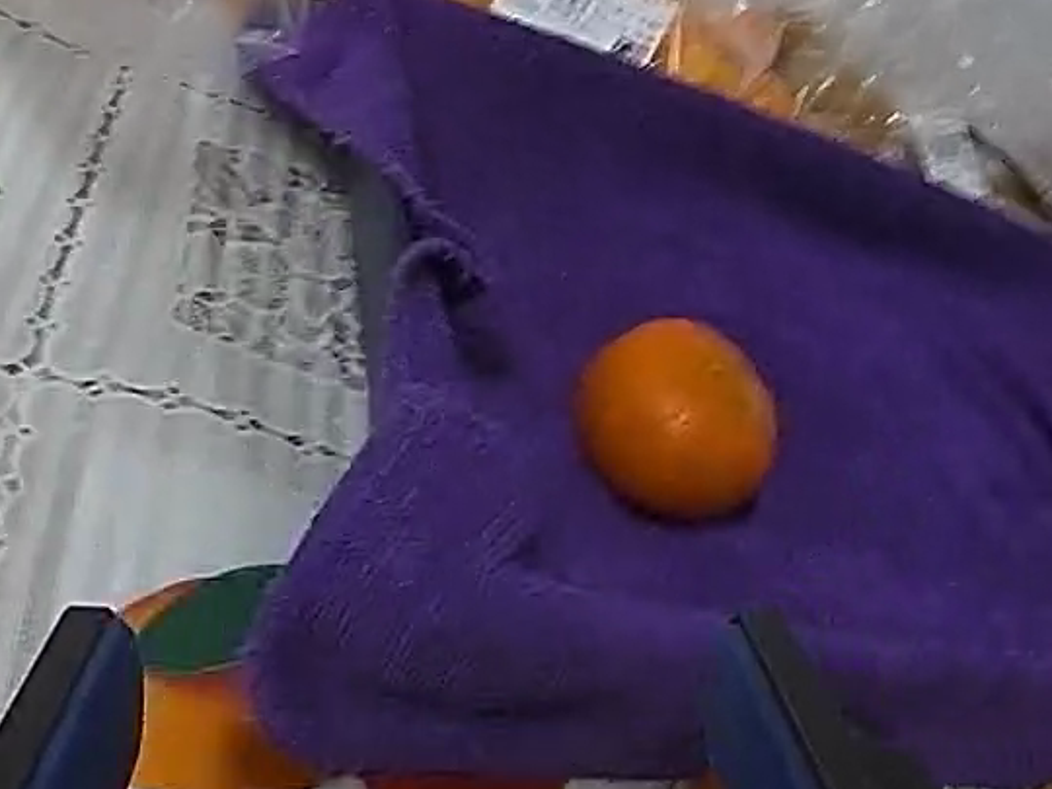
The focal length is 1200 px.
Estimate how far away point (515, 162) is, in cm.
32.4
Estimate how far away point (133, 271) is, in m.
0.242
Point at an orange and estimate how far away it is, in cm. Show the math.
Location: (676, 421)
Edge pixels: (603, 347), (753, 497)
Size in pixels = √((753 − 603)² + (497 − 347)²) = 212 px
Physical size ≈ 4.3 cm
Depth = focal length × physical size / size in pixels = 1200 × 4.3 / 212 = 24.3 cm
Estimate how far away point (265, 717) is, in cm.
16.7
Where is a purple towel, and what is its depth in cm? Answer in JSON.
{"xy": [980, 394], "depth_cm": 34.8}
